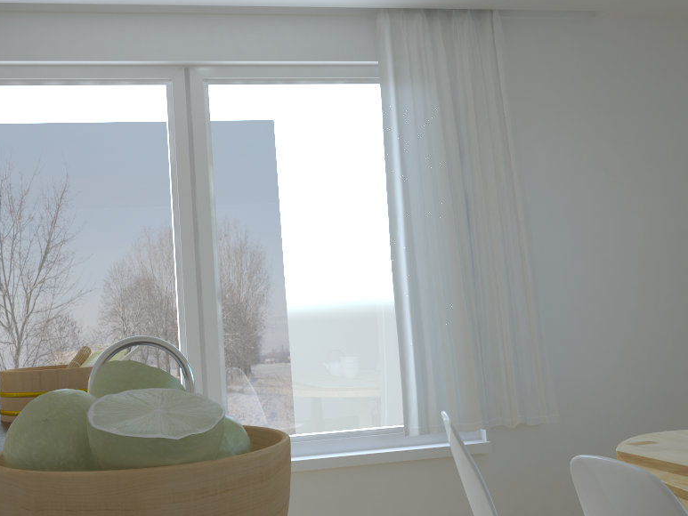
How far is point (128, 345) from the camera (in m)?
1.018
